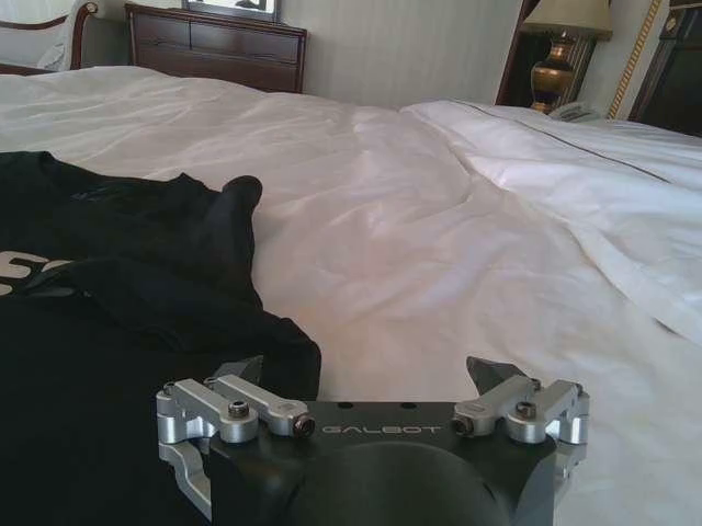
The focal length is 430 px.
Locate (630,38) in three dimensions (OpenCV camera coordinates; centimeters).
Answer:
(134.3, -108.3, 201.6)

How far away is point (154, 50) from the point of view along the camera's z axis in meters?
2.840

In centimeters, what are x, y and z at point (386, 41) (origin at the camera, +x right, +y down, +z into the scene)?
(31.2, -175.2, 330.5)

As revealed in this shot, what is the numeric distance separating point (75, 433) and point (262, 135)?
715 millimetres

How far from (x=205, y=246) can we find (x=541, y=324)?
301 millimetres

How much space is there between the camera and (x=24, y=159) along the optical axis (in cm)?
48.3

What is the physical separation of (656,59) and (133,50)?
9.735 feet

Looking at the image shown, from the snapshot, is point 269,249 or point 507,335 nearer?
point 507,335

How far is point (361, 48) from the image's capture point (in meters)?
3.323

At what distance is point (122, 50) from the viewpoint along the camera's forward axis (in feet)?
9.787

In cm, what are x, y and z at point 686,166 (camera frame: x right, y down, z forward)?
(47.3, -14.1, 59.3)

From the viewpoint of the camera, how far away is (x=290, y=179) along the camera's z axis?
2.084 feet

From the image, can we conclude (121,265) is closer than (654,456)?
No

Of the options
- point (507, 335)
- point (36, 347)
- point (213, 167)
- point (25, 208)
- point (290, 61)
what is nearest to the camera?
point (36, 347)

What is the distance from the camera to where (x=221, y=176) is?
58.8 cm

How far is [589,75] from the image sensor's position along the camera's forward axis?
2300 mm

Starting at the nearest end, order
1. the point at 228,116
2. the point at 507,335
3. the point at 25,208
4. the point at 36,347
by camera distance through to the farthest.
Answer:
the point at 36,347, the point at 507,335, the point at 25,208, the point at 228,116

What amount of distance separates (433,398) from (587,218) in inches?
15.70

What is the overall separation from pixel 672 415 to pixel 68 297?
421 mm

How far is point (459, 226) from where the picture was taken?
506 mm

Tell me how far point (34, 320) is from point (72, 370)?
60mm

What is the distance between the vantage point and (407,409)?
0.464 ft

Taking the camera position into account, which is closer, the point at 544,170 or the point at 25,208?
the point at 25,208
